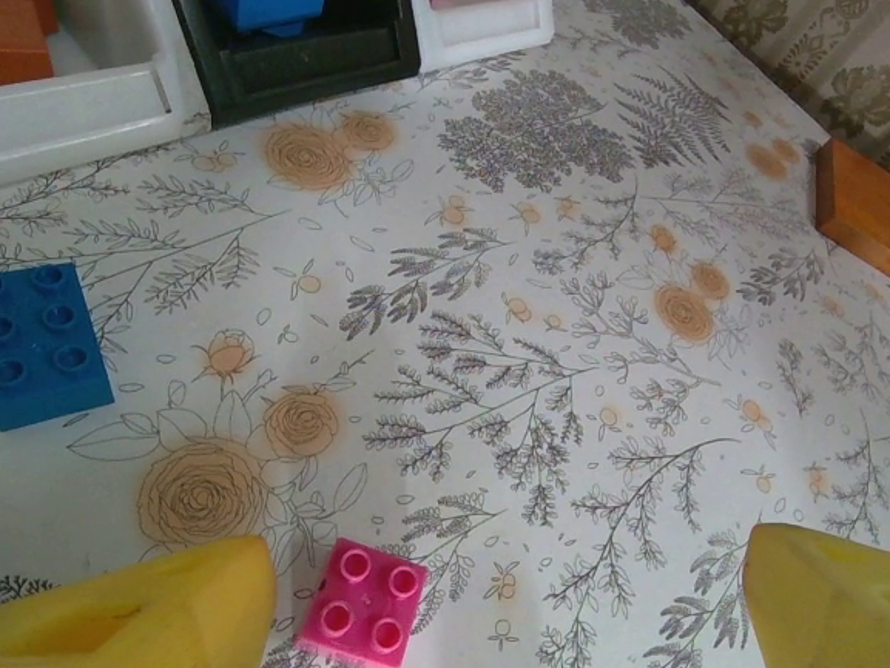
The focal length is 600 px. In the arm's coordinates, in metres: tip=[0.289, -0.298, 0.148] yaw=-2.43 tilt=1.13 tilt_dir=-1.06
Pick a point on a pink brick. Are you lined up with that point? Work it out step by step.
Pink brick: at (366, 600)
Going straight down, the gripper lands at: (368, 664)
Offset right in the image ≈ -0.003 m
Offset up in the image ≈ 0.017 m
Image right, in the arm's axes = (cos(yaw), sin(yaw)) = (cos(-2.43), sin(-2.43)) = (-0.757, -0.653)
Image up, in the arm's axes = (-sin(yaw), cos(yaw)) = (0.653, -0.757)
Move = offset right × image right + offset up × image up = -0.003 × (-0.757, -0.653) + 0.017 × (0.653, -0.757) = (0.013, -0.011) m
Goal = tip + move = (0.289, -0.298) + (0.013, -0.011) = (0.302, -0.309) m
Distance to move = √(0.013² + (-0.011)²) = 0.017 m
Lined up (within 0.02 m)? 0.017 < 0.02, so yes
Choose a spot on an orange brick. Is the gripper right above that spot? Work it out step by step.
Orange brick: at (23, 54)
Going straight down, the gripper lands at: (368, 664)
Offset right in the image ≈ -0.160 m
Offset up in the image ≈ 0.195 m
Image right, in the arm's axes = (cos(yaw), sin(yaw)) = (cos(-2.43), sin(-2.43)) = (-0.757, -0.653)
Image up, in the arm's axes = (-sin(yaw), cos(yaw)) = (0.653, -0.757)
Move = offset right × image right + offset up × image up = -0.160 × (-0.757, -0.653) + 0.195 × (0.653, -0.757) = (0.248, -0.043) m
Goal = tip + move = (0.289, -0.298) + (0.248, -0.043) = (0.537, -0.341) m
Distance to move = √(0.248² + (-0.043)²) = 0.252 m
Lined up (within 0.02 m)? 0.252 ≥ 0.02, so no
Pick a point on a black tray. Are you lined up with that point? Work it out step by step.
Black tray: at (360, 45)
Going straight down, the gripper lands at: (368, 664)
Offset right in the image ≈ -0.044 m
Offset up in the image ≈ 0.265 m
Image right, in the arm's axes = (cos(yaw), sin(yaw)) = (cos(-2.43), sin(-2.43)) = (-0.757, -0.653)
Image up, in the arm's axes = (-sin(yaw), cos(yaw)) = (0.653, -0.757)
Move = offset right × image right + offset up × image up = -0.044 × (-0.757, -0.653) + 0.265 × (0.653, -0.757) = (0.206, -0.172) m
Goal = tip + move = (0.289, -0.298) + (0.206, -0.172) = (0.495, -0.470) m
Distance to move = √(0.206² + (-0.172)²) = 0.268 m
Lined up (within 0.02 m)? 0.268 ≥ 0.02, so no
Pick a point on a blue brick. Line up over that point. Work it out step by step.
Blue brick: at (51, 366)
Going straight down, the gripper lands at: (368, 664)
Offset right in the image ≈ -0.110 m
Offset up in the image ≈ 0.076 m
Image right, in the arm's axes = (cos(yaw), sin(yaw)) = (cos(-2.43), sin(-2.43)) = (-0.757, -0.653)
Image up, in the arm's axes = (-sin(yaw), cos(yaw)) = (0.653, -0.757)
Move = offset right × image right + offset up × image up = -0.110 × (-0.757, -0.653) + 0.076 × (0.653, -0.757) = (0.133, 0.014) m
Goal = tip + move = (0.289, -0.298) + (0.133, 0.014) = (0.422, -0.284) m
Distance to move = √(0.133² + 0.014²) = 0.134 m
Lined up already (within 0.02 m)? 0.134 ≥ 0.02, so no
